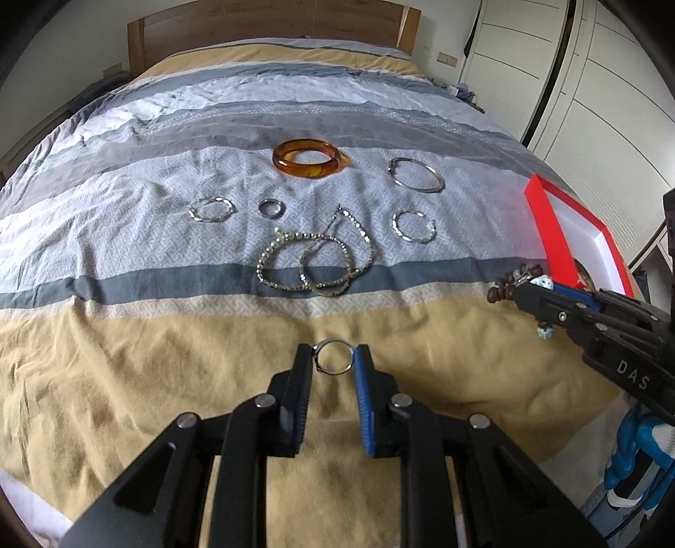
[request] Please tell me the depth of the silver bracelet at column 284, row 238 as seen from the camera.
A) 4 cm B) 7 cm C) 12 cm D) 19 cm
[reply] D) 19 cm
